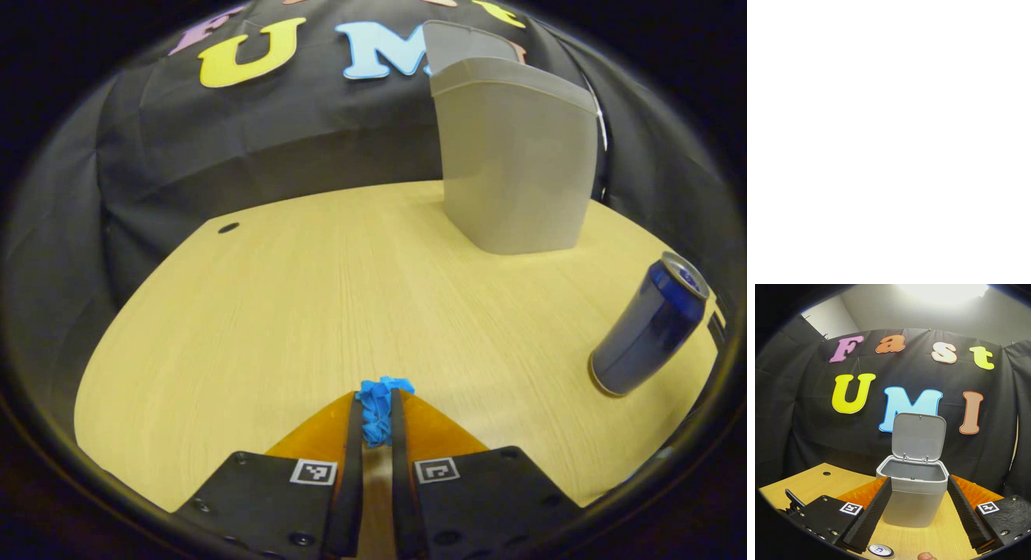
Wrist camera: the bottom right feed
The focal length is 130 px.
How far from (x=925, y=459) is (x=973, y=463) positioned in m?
0.434

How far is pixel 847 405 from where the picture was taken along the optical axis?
28.41 inches

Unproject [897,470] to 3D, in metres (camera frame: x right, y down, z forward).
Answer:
(0.009, 0.220, 0.459)

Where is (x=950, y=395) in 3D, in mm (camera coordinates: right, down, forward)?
(319, -174, 622)

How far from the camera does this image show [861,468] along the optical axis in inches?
28.68

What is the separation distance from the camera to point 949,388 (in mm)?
624

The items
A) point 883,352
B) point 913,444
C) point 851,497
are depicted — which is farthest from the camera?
point 883,352

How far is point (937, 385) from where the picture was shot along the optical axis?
638mm

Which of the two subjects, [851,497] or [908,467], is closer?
[851,497]

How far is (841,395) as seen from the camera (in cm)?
73.3

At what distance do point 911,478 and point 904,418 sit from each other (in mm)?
285

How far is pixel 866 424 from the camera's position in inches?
28.03

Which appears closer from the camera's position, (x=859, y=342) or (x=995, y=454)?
(x=995, y=454)

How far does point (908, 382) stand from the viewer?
670 mm

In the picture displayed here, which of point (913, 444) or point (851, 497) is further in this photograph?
point (913, 444)

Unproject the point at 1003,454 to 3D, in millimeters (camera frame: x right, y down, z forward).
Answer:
(685, 238, 509)

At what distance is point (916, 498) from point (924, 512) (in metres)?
0.071

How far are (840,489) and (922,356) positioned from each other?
0.994 m

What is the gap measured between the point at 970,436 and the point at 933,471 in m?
0.378

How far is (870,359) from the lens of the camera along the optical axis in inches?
28.61

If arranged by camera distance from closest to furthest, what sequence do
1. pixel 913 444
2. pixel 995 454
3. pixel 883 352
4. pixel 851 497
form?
1. pixel 851 497
2. pixel 913 444
3. pixel 995 454
4. pixel 883 352

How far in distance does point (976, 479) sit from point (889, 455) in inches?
24.44

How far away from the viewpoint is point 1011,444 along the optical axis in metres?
0.482
